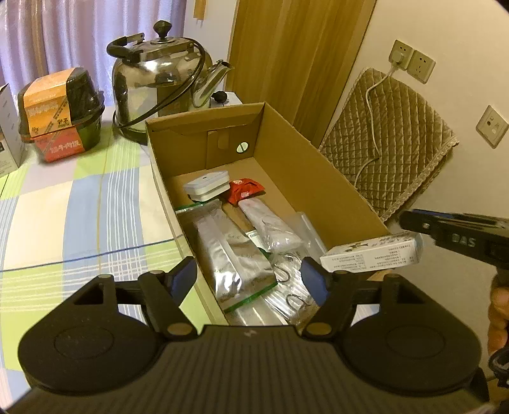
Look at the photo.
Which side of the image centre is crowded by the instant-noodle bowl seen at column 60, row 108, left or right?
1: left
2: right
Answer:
1
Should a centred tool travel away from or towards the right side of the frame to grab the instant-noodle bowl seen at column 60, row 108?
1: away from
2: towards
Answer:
1
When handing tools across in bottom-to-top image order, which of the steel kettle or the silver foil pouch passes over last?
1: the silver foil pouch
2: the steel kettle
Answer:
2
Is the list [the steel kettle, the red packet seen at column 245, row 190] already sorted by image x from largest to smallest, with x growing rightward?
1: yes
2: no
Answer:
2
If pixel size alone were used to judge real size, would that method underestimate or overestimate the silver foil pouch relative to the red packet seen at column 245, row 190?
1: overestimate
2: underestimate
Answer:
1
